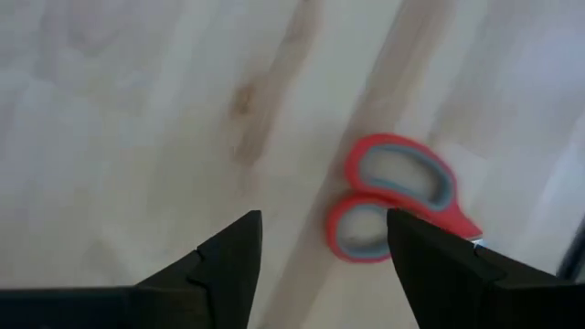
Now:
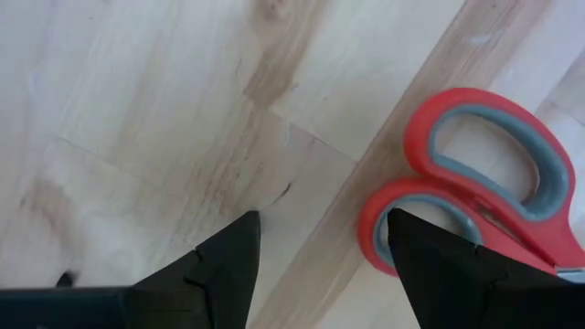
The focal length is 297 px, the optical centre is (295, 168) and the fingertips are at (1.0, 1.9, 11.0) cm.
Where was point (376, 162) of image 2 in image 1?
[332, 187]
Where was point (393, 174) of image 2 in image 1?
[344, 192]
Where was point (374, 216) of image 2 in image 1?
[335, 222]
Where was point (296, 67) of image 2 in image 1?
[265, 139]
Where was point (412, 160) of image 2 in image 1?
[353, 182]
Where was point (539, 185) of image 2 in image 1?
[438, 188]
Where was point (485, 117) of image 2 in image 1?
[392, 150]
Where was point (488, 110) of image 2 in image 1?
[395, 145]
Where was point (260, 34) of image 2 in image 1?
[239, 122]
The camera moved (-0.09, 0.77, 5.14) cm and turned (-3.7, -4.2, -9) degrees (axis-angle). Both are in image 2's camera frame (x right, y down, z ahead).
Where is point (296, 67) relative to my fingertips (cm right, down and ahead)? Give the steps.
Same point in image 1: (265, 139)
Lens distortion: small
Without the rotation = (265, 139) rotated by (3.7, 4.2, 9) degrees = (293, 117)
Disparity in y = 117 - 67 = 50 px
Pixels from centre = 117 - 168 = -51 px
Depth = (focal length * move down - pixels from centre * move ahead) / disparity = (297 * 0.77 - (-51) * 5.14) / 50 = (228.69 - (-262.14)) / 50 = 490.83 / 50 = 9.8 cm
Right of the camera = (x - centre x) * depth / focal length = (296 - 295) * 9.8 / 297 = 0.0 cm
Down from the camera = (y - centre y) * depth / focal length = (67 - 168) * 9.8 / 297 = -3.3 cm
Offset = (right, down, depth) - fingertips = (0.0, -3.3, 9.8) - (1.0, 1.9, 11.0) = (-1.0, -5.2, -1.2) cm
Between the fingers? no
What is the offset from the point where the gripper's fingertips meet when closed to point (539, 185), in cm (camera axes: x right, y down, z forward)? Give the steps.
Same point in image 1: (438, 188)
Lens distortion: small
Without the rotation = (438, 188) rotated by (3.7, 4.2, 9) degrees = (461, 194)
Disparity in x = 461 - 539 = -78 px
Pixels from centre = 461 - 295 = 166 px
Depth = (focal length * move right - pixels from centre * move ahead) / disparity = (297 * (-0.09) - 166 * 5.14) / (-78) = (-26.73 - 853.24) / (-78) = -879.97 / (-78) = 11.3 cm
Right of the camera = (x - centre x) * depth / focal length = (539 - 295) * 11.3 / 297 = 9.3 cm
Down from the camera = (y - centre y) * depth / focal length = (185 - 168) * 11.3 / 297 = 0.6 cm
Offset = (right, down, depth) - fingertips = (9.3, 0.6, 11.3) - (1.0, 1.9, 11.0) = (8.3, -1.3, 0.3) cm
Between the fingers? no
